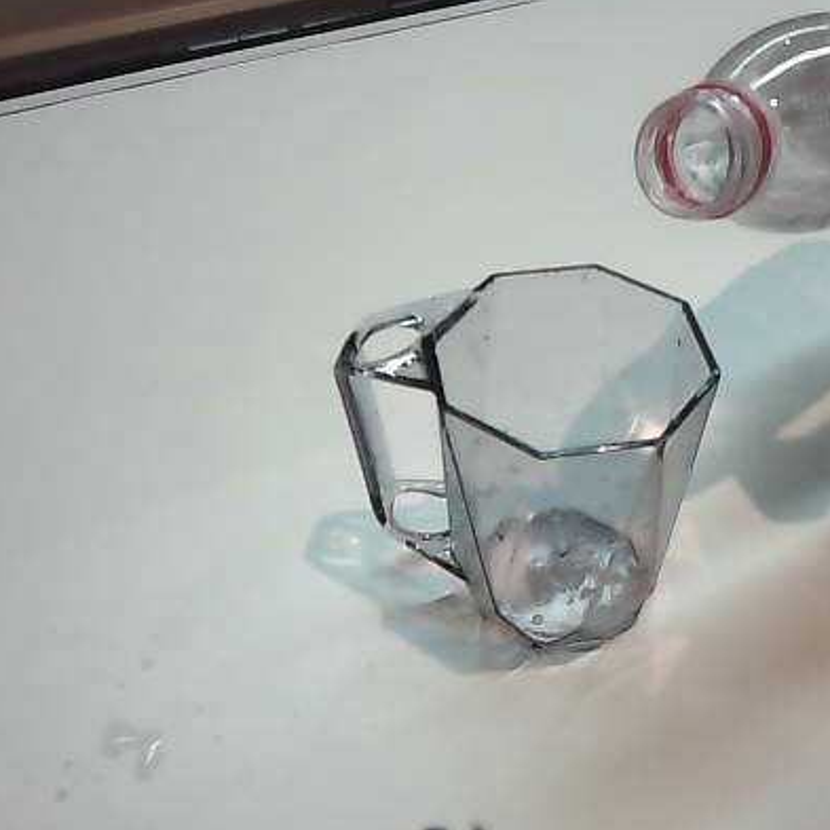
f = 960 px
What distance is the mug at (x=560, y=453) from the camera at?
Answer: 0.243 m.
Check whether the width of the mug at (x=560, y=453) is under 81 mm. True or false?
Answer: False.
